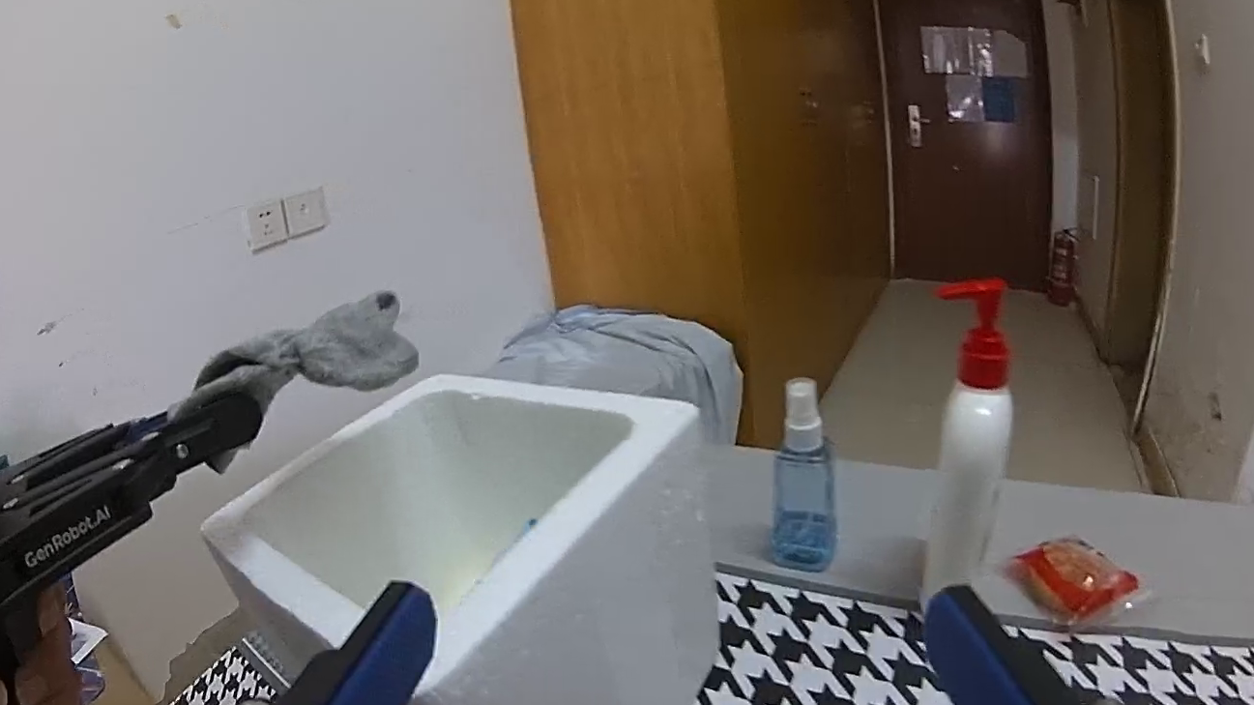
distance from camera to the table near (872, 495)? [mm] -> 444 mm
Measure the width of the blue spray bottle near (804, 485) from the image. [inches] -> 1.5 in
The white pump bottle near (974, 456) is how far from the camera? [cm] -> 26.9 cm
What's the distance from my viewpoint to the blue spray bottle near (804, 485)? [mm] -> 359 mm
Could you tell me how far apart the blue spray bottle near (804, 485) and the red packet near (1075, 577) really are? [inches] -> 7.4 in
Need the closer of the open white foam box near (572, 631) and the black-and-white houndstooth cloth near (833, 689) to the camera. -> The open white foam box
